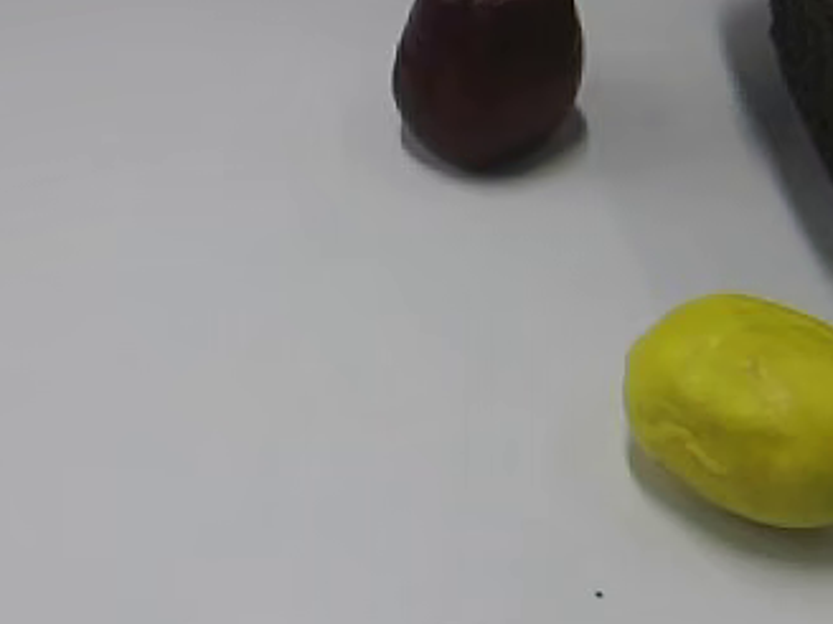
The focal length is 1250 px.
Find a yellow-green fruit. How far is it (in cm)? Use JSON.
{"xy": [768, 407], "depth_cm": 33.2}
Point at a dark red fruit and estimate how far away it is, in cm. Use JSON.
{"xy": [488, 49], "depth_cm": 43.4}
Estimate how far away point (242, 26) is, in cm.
54.6
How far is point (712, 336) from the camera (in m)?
0.348
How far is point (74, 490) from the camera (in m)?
0.393
